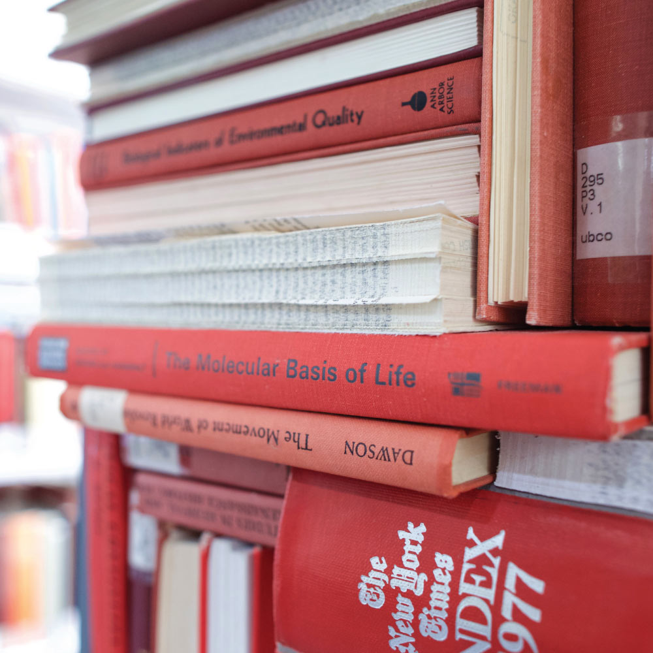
A ruler laid along the red hardcover book at (369, 374) would read about 230 millimeters.
Edge to edge, the orange book spine at (286, 438) spans 20 millimeters.
By my estimate, the red hardcover book at (369, 374) is 334 millimeters from the camera.
